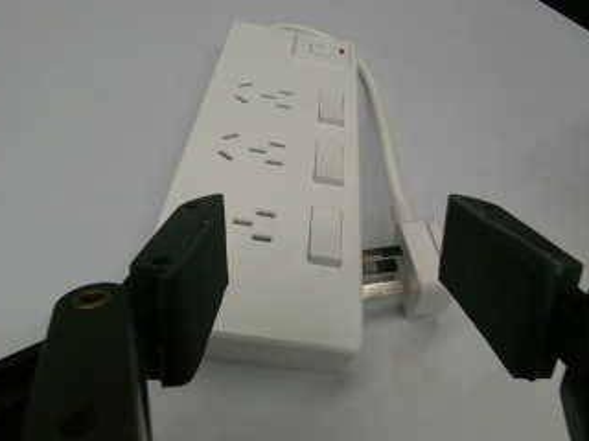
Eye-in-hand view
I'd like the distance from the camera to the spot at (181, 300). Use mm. 74 millimetres
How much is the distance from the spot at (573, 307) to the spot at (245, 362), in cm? 11.7 centimetres
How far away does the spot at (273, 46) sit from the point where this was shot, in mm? 251 millimetres
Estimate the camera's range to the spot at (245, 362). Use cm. 15.6 centimetres
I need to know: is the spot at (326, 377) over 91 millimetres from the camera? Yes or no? Yes
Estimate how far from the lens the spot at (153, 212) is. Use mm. 195 millimetres
